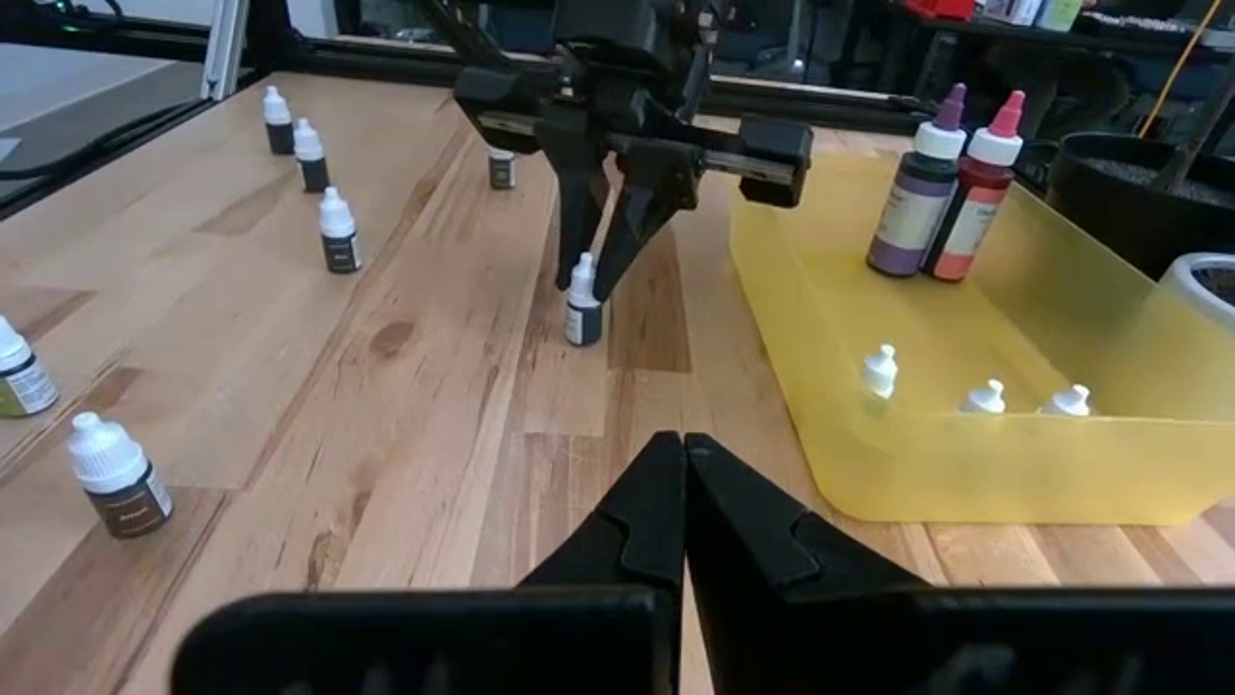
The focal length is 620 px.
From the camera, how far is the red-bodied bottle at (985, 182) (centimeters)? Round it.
39 cm

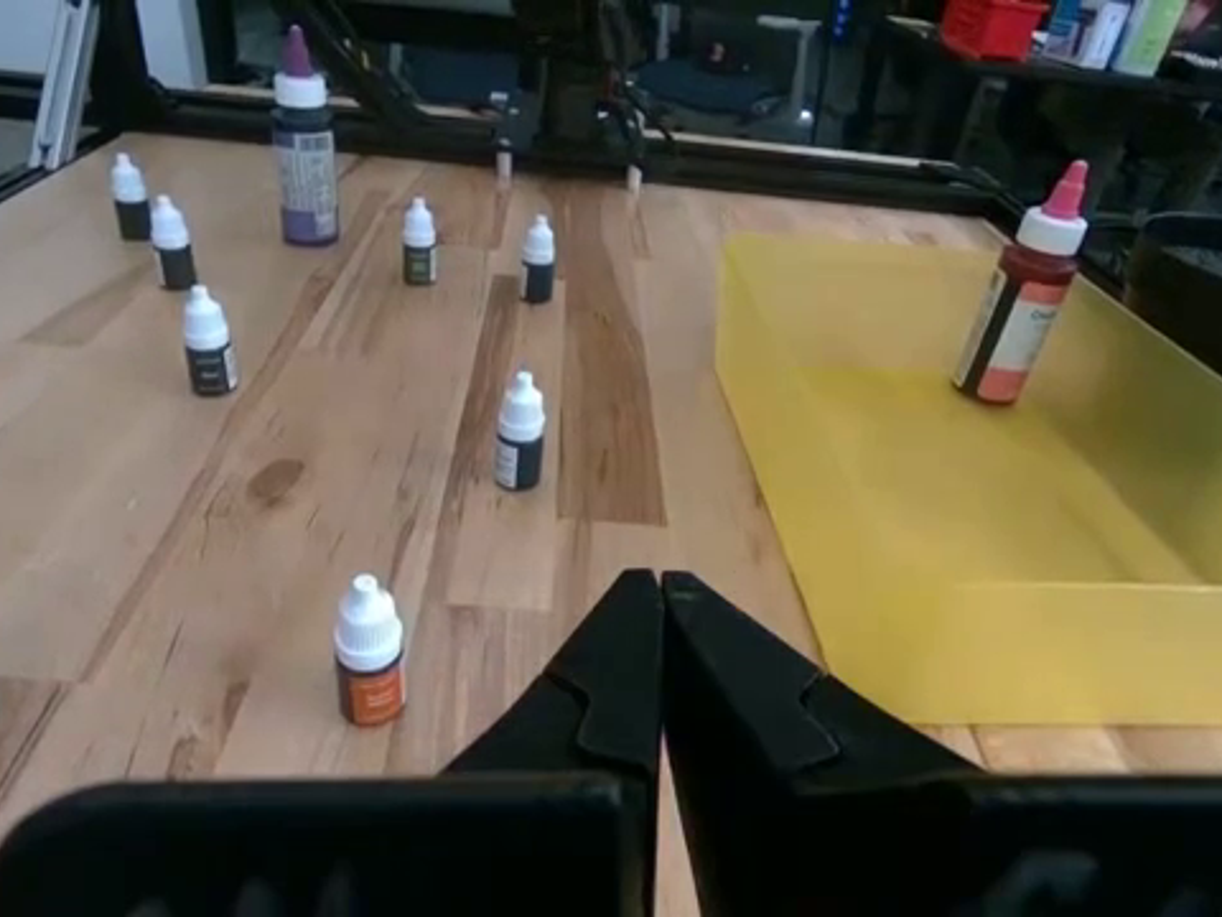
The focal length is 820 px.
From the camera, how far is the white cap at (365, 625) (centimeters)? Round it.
22 cm

